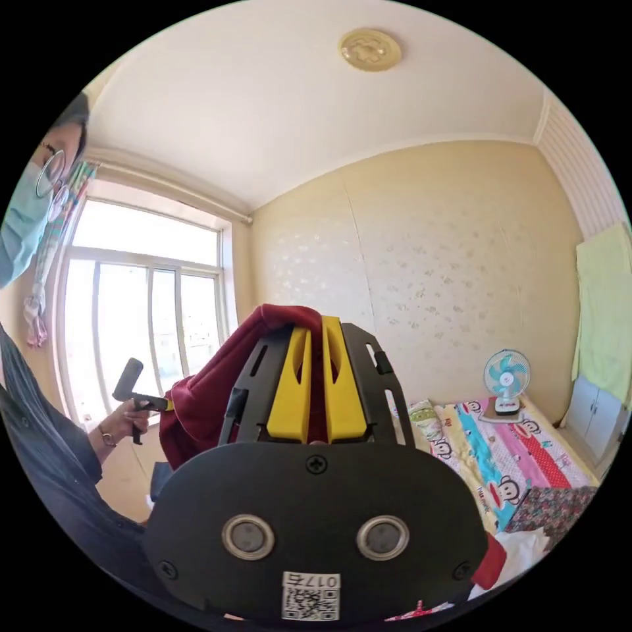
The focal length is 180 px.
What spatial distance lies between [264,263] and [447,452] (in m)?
2.691

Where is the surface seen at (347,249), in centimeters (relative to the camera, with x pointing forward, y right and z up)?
(177.3, 33.2, 73.0)

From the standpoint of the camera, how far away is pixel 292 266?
2.098m

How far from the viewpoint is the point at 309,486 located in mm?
39

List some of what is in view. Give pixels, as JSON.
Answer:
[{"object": "fan", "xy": [505, 382]}, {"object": "bed", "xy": [519, 454]}, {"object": "red long sleeve", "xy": [210, 388]}, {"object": "window", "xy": [138, 309]}]

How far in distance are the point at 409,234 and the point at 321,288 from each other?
1.042 meters

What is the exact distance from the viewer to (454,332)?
132.6 cm

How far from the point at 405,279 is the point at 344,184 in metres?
1.306

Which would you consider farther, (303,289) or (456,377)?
(303,289)

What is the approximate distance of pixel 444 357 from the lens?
136.9 cm

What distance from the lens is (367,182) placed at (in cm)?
162.0

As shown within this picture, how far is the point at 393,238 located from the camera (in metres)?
1.544

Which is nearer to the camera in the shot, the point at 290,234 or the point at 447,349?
the point at 447,349

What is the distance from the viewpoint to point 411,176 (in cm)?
137.5

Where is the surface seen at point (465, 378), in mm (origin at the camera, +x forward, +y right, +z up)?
(1267, 1341, -508)

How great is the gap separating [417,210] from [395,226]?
10.93 inches

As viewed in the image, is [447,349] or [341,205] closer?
[447,349]

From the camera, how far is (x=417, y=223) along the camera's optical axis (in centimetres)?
141.8
